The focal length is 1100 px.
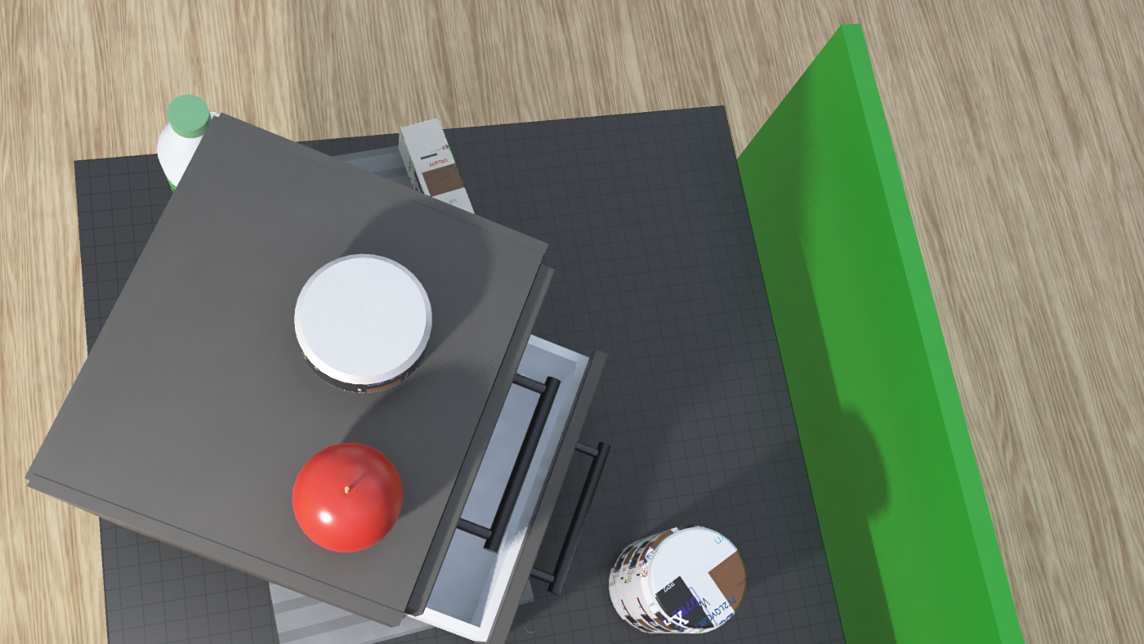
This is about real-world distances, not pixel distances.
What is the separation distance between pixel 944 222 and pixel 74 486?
1.524m

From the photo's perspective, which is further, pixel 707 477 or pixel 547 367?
pixel 707 477

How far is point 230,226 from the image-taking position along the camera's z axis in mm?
721

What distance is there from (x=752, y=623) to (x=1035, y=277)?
1.106 meters

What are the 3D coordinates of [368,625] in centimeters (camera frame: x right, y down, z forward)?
(-17.4, 25.9, 93.7)

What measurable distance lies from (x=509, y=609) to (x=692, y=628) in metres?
0.143

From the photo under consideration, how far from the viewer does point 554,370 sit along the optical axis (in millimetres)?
962

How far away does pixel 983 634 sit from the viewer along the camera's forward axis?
0.919m

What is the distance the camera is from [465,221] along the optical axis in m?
0.751

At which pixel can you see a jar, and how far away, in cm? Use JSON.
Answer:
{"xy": [678, 581], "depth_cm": 84.5}

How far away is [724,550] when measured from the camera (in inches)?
33.76

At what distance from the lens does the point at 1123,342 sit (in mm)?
1840

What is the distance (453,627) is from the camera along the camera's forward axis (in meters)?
0.842

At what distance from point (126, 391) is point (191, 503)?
8.2 centimetres

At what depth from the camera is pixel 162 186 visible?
39.70 inches

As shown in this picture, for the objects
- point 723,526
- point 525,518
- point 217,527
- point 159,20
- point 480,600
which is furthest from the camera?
point 159,20

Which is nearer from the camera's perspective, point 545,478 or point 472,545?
point 545,478

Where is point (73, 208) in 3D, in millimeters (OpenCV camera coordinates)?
(-724, -165, 1594)
